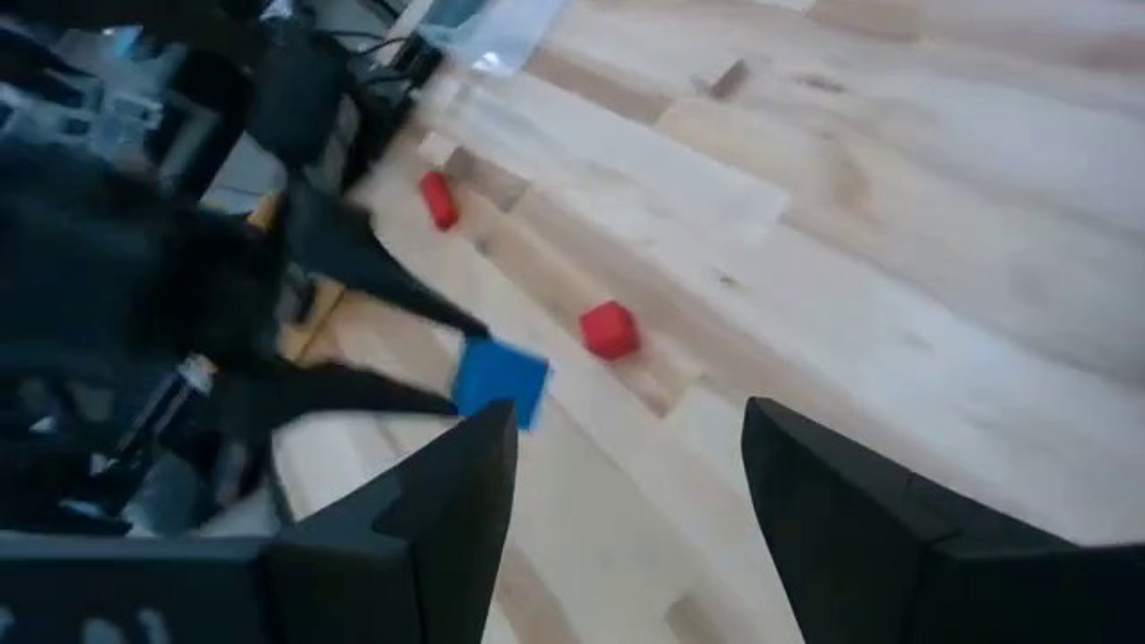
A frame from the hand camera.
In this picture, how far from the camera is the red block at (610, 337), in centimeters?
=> 40.3 centimeters
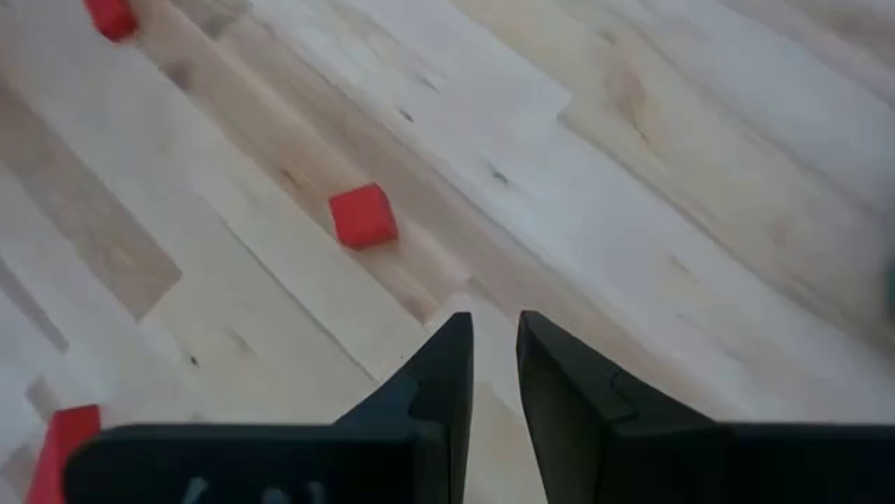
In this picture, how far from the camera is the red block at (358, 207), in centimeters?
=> 27.0 centimeters
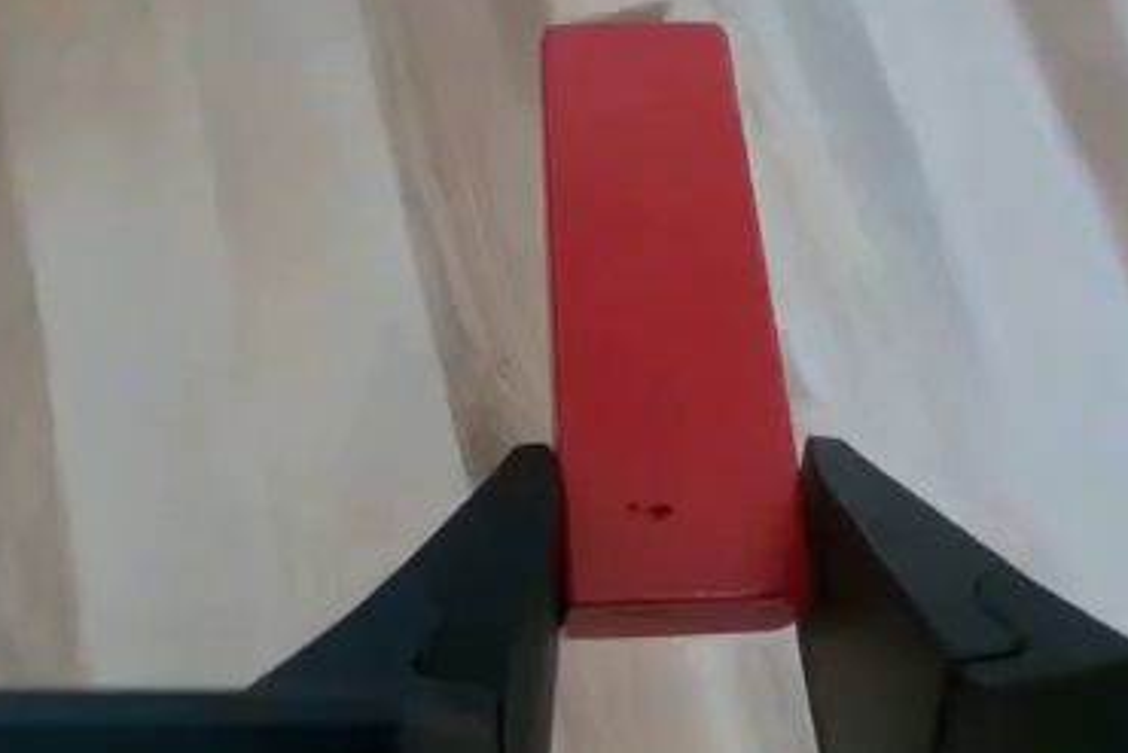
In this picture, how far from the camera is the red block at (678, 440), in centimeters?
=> 10.2 centimeters
